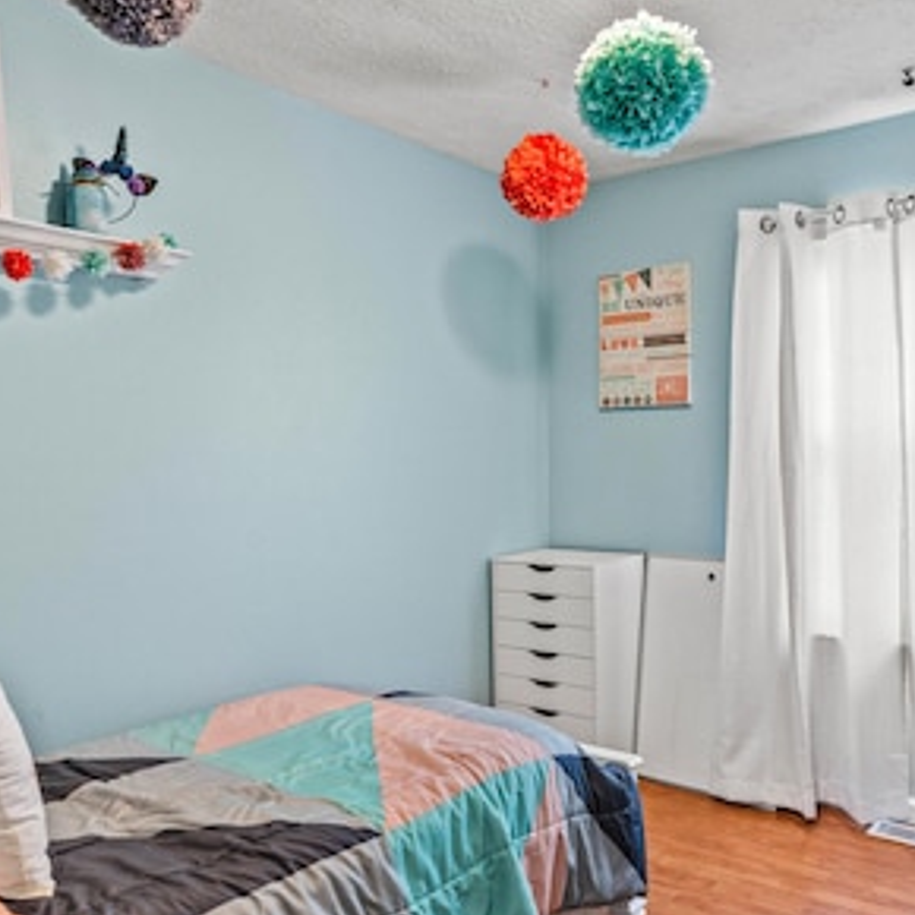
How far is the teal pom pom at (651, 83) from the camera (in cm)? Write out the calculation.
Opposite edges: (642, 10), (642, 156)
Real size ≈ 30.8 cm
Size in pixels = 156 - 10 = 146 px
Focal length ≈ 930 px
Depth = focal length * real size / size in pixels = 930 * 30.8 / 146 = 196.2 cm
